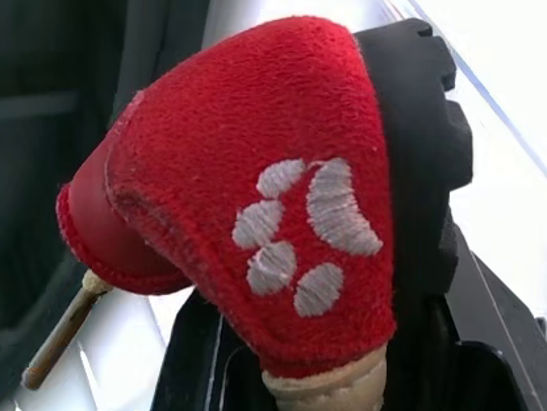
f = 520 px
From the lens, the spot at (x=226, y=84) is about 61 mm away.
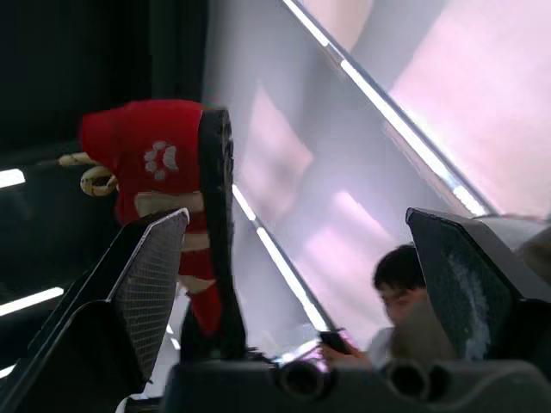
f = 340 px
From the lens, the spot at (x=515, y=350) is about 61 mm away.
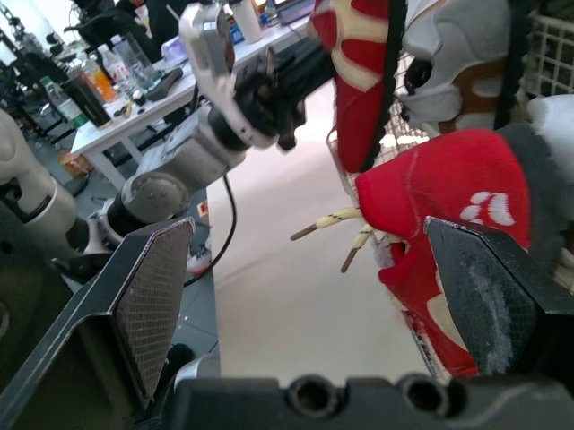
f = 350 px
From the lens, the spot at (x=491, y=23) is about 183 mm away.
